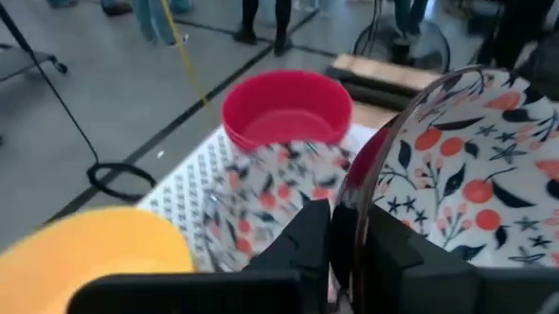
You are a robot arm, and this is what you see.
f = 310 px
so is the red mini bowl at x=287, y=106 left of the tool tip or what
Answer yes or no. Yes.
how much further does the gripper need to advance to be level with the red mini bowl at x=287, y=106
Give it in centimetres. Roughly 23.5 centimetres ahead of the tips.
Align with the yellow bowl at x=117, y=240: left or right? My answer: left.
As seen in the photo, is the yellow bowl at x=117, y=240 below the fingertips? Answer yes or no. Yes.
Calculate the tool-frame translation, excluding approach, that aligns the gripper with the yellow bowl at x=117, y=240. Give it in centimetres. You'd move 13.7 centimetres left and 7.1 centimetres down.
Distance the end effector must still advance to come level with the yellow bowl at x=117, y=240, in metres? About 0.074 metres.
